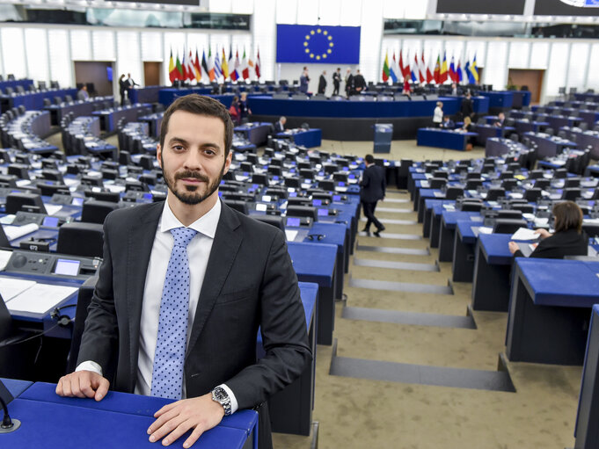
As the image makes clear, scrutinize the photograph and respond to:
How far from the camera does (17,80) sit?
20.1 metres

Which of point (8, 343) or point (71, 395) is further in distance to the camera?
point (8, 343)

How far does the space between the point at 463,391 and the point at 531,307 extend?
801mm

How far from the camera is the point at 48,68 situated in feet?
79.3

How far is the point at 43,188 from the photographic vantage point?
269 inches

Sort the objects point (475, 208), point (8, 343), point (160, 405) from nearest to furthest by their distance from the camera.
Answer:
point (160, 405) → point (8, 343) → point (475, 208)

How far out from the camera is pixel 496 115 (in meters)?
24.5

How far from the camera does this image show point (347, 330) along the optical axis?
5229 mm

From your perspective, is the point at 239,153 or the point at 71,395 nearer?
the point at 71,395

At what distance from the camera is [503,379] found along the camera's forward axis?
13.6 feet

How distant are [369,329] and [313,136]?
575 inches

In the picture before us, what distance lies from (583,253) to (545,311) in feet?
2.63

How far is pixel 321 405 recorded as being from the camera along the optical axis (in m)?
3.77

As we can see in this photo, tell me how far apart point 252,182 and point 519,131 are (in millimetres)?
13912

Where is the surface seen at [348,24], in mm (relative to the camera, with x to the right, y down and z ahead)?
(2535, -10318, 28349)

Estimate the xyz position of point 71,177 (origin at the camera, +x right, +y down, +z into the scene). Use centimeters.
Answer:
(-360, -74, 873)

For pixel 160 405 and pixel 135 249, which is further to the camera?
pixel 135 249

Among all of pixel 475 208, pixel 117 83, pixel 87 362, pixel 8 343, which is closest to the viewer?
pixel 87 362

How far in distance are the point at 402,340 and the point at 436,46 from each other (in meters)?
27.3

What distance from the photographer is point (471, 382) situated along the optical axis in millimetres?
4174

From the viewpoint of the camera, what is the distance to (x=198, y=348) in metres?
1.59

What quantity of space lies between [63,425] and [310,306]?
1651mm

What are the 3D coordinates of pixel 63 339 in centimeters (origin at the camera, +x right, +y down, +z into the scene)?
(-147, 72, 344)
